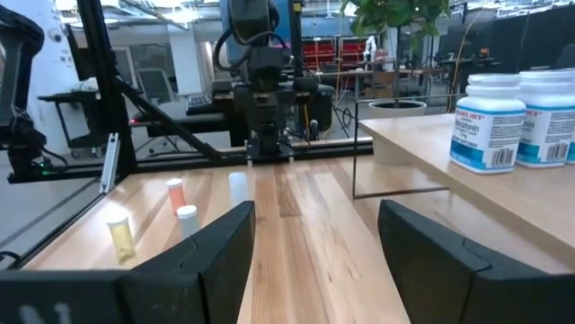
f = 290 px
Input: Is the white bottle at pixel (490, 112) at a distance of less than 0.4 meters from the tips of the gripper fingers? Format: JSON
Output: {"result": true}
